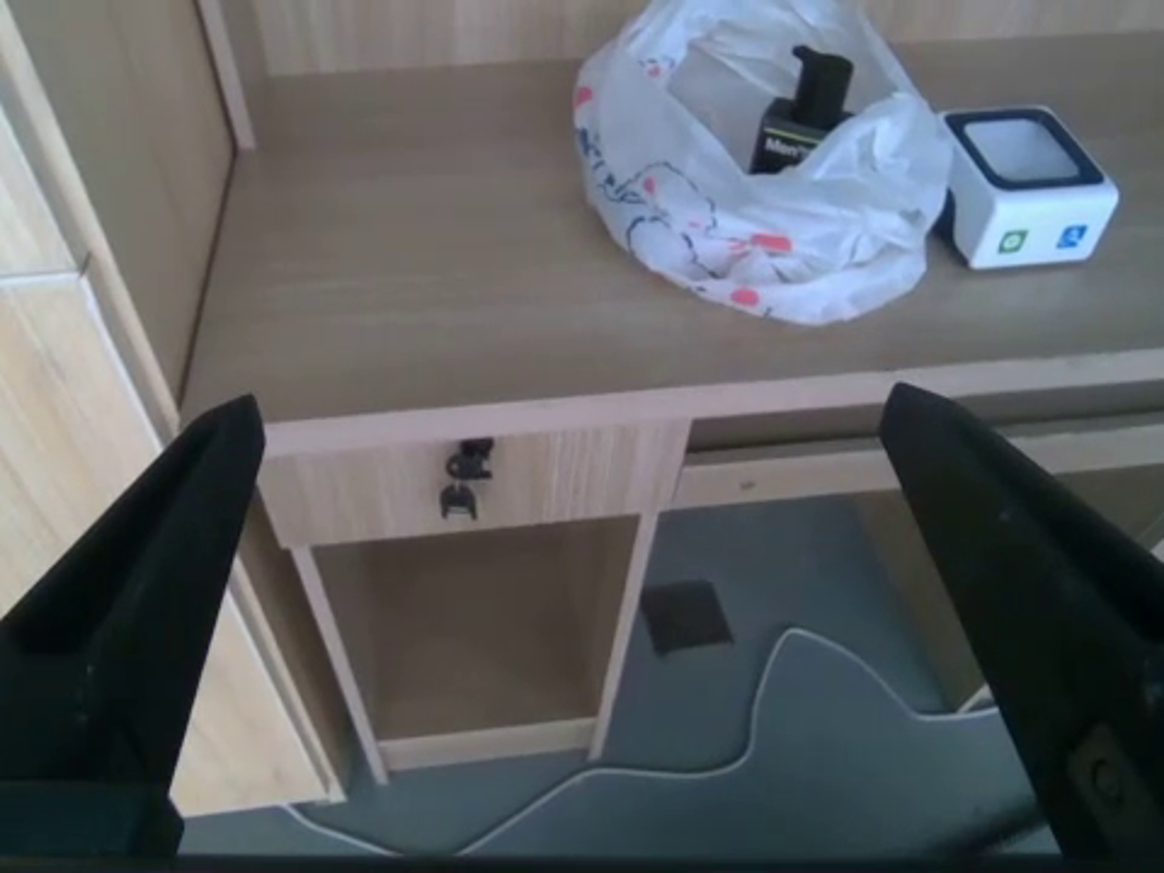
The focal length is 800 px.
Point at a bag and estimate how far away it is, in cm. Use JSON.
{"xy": [794, 243], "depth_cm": 48.9}
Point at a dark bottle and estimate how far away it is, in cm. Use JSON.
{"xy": [799, 122], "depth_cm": 50.0}
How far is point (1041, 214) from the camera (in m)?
0.531
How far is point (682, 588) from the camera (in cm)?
120.0
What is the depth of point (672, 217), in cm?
50.3
